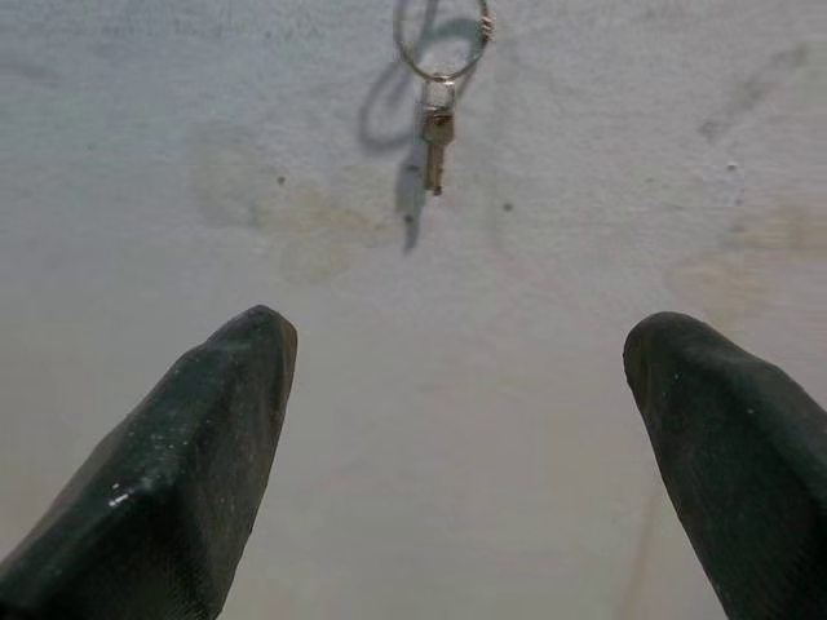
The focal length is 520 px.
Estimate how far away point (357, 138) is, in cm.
20.9
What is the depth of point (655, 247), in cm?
22.4
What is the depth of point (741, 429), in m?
0.068
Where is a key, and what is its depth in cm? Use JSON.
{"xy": [437, 128], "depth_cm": 20.5}
